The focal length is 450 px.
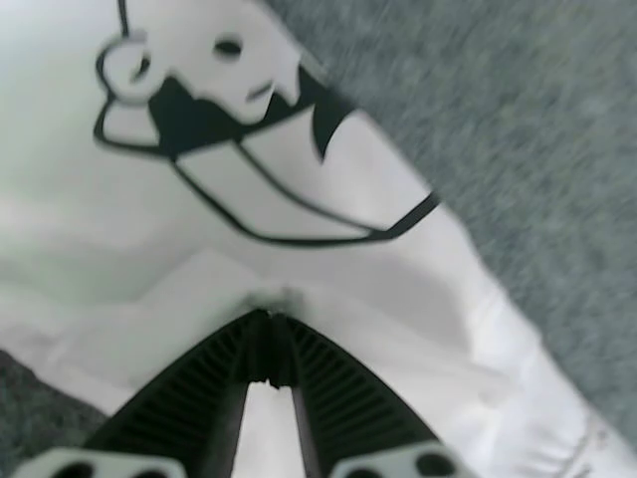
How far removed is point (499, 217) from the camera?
0.183 m

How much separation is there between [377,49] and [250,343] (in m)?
0.134

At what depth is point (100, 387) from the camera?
130mm

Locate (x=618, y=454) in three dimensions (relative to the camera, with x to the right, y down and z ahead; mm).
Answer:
(114, 81, 167)

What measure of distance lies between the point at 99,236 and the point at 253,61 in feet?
0.258

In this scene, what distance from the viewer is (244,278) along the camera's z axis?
0.139 m

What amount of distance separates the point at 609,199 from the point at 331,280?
130 millimetres

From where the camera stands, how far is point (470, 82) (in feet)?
0.637

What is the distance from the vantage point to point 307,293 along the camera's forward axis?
0.465ft

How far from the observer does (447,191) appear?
18.1cm

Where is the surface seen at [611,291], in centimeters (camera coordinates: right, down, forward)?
(12.2, 2.3, 18.4)

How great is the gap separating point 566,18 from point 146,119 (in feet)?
0.625

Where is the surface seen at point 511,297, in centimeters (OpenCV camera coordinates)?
(7.8, 2.4, 17.8)

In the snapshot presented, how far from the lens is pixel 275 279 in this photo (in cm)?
14.0

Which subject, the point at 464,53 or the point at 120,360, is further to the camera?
the point at 464,53

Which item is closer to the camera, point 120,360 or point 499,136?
point 120,360

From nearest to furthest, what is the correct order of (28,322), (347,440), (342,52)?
(347,440)
(28,322)
(342,52)

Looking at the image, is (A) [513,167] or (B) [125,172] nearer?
(B) [125,172]

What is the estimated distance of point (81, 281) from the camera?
133mm

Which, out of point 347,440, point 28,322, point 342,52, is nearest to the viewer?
point 347,440

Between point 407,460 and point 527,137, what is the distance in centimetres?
15.7

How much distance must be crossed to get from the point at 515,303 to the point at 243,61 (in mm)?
136

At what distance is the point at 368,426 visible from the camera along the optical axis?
0.085 meters
